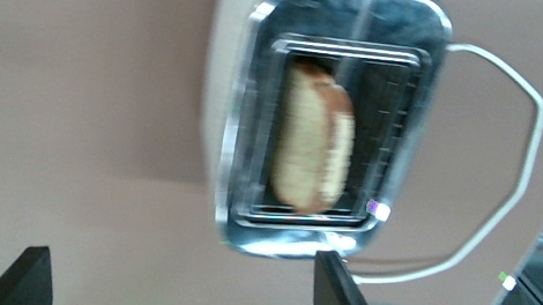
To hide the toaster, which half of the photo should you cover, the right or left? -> right
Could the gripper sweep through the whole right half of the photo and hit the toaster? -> yes
